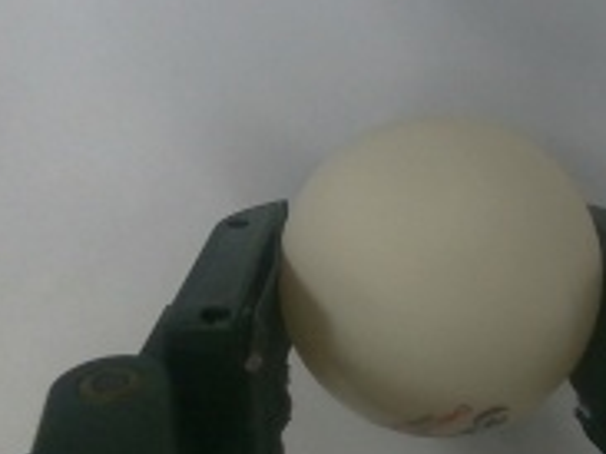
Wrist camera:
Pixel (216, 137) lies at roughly 14.6cm from the camera.
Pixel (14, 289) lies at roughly 15.0cm from the camera.
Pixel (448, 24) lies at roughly 14.1cm from the camera.
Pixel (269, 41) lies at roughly 14.5cm from the camera.
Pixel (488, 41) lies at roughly 14.1cm from the camera.
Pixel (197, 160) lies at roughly 14.6cm from the camera.
